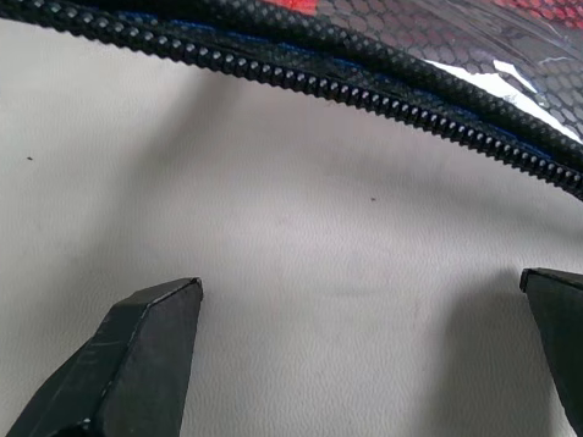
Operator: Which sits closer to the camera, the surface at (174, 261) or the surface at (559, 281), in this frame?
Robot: The surface at (559, 281), it seems.
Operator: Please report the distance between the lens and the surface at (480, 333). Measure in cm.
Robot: Its depth is about 10.1 centimetres.
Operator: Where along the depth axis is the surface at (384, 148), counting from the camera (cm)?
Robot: The surface at (384, 148) sits about 11.9 centimetres away.
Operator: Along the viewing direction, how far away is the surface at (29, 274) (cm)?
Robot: The surface at (29, 274) sits about 10.9 centimetres away.
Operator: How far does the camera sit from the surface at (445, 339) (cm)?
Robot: The depth is 10.1 centimetres.
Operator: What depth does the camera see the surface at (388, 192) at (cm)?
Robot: It's roughly 11.5 centimetres from the lens.
